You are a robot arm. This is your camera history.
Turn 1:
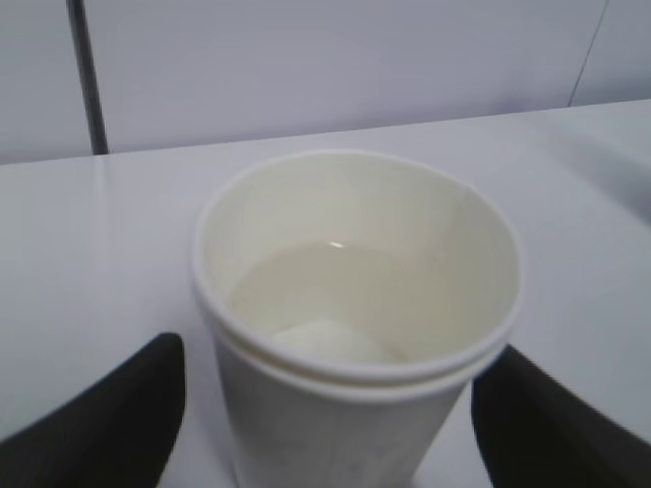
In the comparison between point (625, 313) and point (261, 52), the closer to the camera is point (625, 313).
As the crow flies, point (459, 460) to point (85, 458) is thirteen centimetres.
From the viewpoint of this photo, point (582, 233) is twenty-eight centimetres away.
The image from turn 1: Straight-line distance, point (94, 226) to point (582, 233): twenty-five centimetres.
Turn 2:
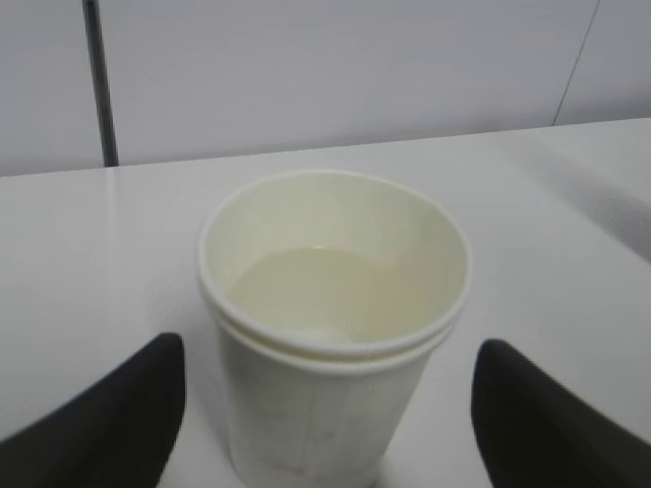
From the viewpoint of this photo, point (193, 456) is seventeen centimetres away.
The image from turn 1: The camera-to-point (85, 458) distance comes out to seven centimetres.
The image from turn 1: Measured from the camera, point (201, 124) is thirty-one centimetres away.
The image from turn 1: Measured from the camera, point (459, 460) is sixteen centimetres away.
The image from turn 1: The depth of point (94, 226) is twenty-four centimetres.
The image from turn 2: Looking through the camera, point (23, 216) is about twenty-six centimetres away.
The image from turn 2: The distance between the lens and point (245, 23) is thirty centimetres.
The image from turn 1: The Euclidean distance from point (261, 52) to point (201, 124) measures six centimetres.
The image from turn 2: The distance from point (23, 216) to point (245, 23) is sixteen centimetres.
